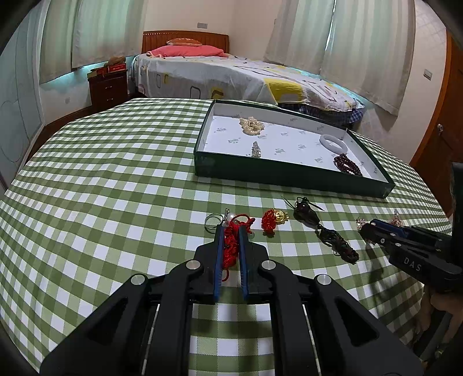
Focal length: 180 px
How far is the dark nightstand from me, looking through this camera?
1.336 meters.
Measure how far the tray located at (289, 176) and the red-and-gold charm located at (273, 219) are from each other.
0.065 meters.
Estimate the distance from the camera to the red-and-gold charm.
0.166 meters.
In the actual world, the bed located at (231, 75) is how far from the table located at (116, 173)?
0.569 meters.
Estimate how far from the lens the bed is.
0.572 meters.
